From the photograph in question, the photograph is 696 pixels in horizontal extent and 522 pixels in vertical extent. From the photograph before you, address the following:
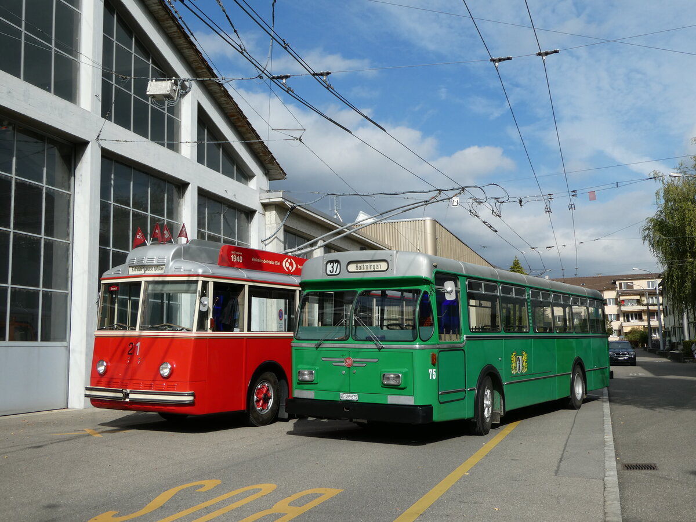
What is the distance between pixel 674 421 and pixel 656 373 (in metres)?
21.5

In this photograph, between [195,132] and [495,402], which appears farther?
[195,132]

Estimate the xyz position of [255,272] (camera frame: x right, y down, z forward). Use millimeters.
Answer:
(-1672, 204, 13055)

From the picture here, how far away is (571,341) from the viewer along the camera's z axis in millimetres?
16625

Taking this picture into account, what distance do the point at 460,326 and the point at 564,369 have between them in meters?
5.83

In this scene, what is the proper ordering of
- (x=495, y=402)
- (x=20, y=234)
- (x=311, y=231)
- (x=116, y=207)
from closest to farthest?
1. (x=495, y=402)
2. (x=20, y=234)
3. (x=116, y=207)
4. (x=311, y=231)

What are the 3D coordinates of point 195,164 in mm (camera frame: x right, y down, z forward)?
(-4843, -3060, 22891)

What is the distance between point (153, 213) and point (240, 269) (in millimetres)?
9244

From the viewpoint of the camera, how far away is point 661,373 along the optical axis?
33500 mm

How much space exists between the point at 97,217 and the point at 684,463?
14.2m

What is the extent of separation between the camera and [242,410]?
12344 millimetres

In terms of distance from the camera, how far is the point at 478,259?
74.7 meters

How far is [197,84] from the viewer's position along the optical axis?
24016 millimetres

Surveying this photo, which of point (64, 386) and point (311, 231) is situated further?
point (311, 231)

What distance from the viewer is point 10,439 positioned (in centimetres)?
1159

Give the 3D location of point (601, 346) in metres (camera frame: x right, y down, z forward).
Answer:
(6.81, 2.30, 19.39)

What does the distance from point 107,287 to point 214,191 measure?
12.1 m

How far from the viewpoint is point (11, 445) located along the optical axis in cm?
1082

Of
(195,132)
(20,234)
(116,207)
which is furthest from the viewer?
(195,132)

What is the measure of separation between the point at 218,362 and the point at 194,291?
123 centimetres

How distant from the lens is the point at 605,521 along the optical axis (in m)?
5.96

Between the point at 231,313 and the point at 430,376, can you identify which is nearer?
the point at 430,376

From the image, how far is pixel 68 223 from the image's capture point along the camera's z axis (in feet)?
58.2
